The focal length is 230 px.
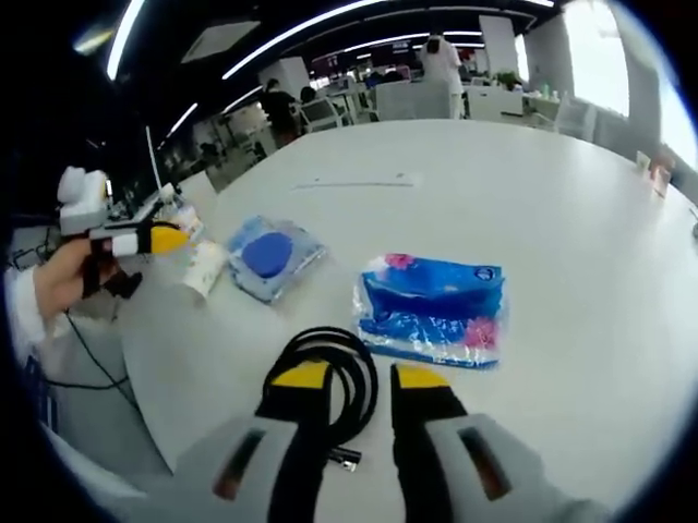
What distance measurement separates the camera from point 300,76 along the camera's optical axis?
404.0 centimetres

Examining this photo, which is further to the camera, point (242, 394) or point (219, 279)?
point (219, 279)

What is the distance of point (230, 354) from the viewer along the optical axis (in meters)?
0.227

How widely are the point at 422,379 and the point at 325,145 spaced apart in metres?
0.837

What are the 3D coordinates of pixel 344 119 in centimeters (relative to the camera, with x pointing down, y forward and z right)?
(-196.2, 262.3, -19.7)

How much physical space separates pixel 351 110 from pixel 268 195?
3479mm

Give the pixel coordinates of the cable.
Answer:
(363, 390)

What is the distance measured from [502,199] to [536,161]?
0.240 m

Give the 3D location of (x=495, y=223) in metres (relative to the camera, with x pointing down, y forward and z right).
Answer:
(-0.056, 0.268, 0.186)

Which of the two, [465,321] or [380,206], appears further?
[380,206]

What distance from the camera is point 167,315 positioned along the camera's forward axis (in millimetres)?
312

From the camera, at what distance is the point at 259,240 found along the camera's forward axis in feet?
1.172

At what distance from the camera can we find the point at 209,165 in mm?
4293

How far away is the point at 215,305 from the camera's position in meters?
0.294

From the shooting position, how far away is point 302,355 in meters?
0.200

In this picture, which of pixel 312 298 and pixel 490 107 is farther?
pixel 490 107

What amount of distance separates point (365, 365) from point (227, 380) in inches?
6.30

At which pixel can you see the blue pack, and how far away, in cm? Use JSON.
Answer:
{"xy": [432, 309], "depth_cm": 19.2}

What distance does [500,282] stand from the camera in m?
0.157
